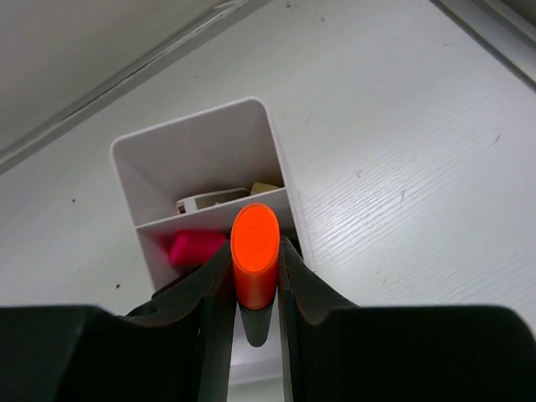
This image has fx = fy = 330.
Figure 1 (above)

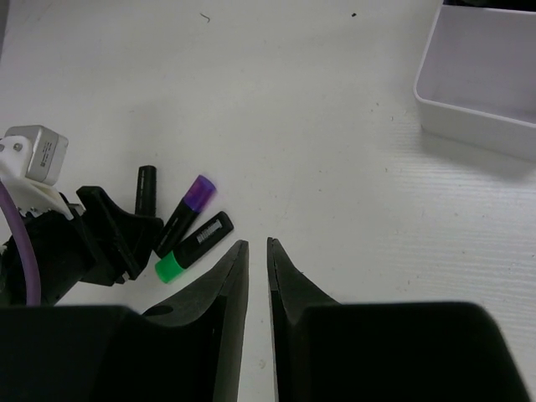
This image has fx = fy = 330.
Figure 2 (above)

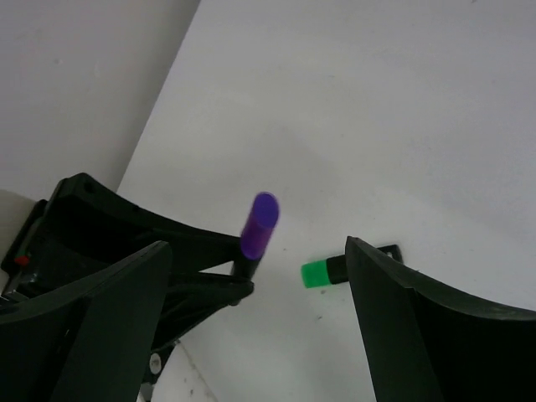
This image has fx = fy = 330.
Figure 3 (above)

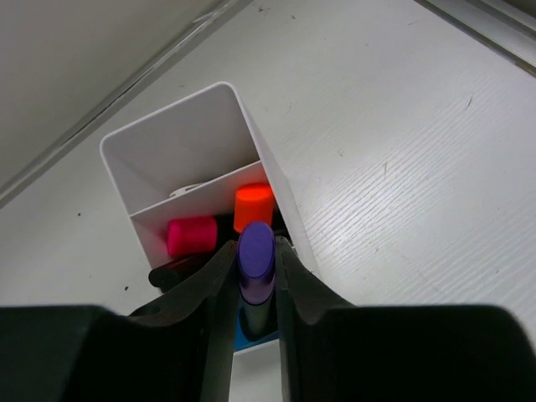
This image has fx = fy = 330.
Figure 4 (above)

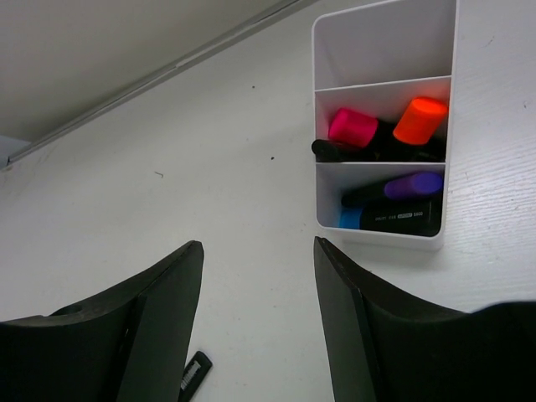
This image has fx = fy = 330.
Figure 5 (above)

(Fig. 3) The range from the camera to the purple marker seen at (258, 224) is 17.5 cm.
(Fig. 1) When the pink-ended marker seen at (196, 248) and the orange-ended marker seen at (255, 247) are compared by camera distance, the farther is the pink-ended marker.
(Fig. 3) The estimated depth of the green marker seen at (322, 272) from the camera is 33.9 cm.
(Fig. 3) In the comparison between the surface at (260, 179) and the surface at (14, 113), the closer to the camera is the surface at (260, 179).
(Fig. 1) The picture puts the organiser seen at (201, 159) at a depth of 22.2 cm.
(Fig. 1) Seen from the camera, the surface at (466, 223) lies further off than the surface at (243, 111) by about 7.9 cm.
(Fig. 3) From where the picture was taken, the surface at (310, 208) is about 38.3 cm away.
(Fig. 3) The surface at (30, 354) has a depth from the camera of 6.3 cm.
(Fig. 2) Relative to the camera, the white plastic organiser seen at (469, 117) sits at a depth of 20.1 cm.
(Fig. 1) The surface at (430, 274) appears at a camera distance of 25.8 cm.
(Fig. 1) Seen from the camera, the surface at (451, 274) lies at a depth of 25.5 cm.
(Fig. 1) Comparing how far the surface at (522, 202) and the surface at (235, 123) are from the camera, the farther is the surface at (522, 202).
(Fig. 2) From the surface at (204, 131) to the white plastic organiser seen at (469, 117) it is 26.4 cm.
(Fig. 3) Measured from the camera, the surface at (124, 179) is 70.3 cm away.
